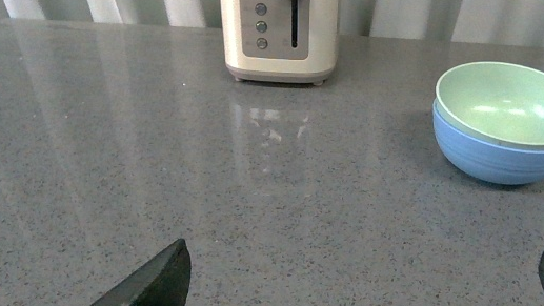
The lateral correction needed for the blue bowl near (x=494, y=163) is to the right.
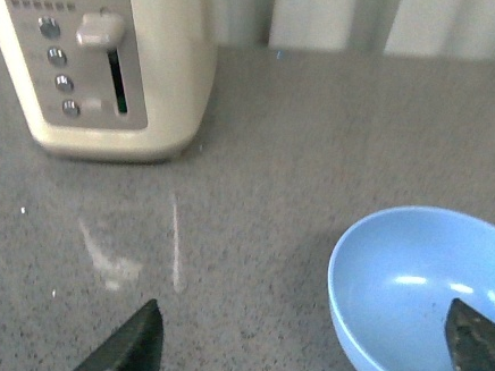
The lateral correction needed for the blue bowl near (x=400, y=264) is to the right.
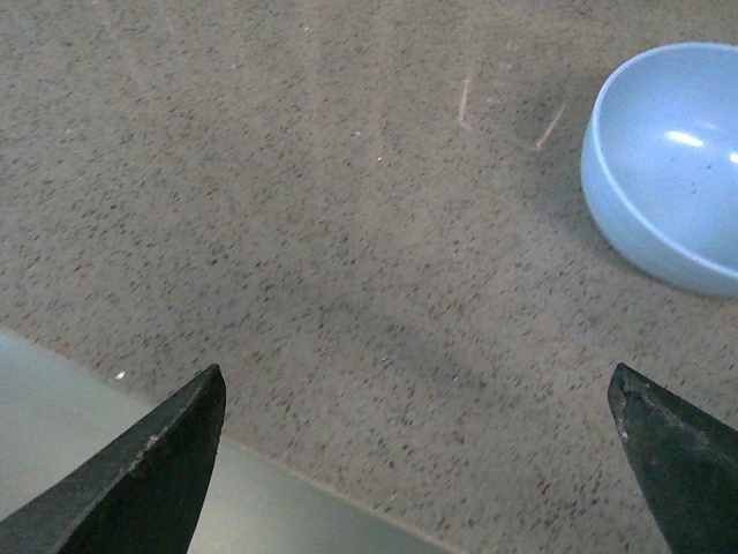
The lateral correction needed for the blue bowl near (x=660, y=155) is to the right.
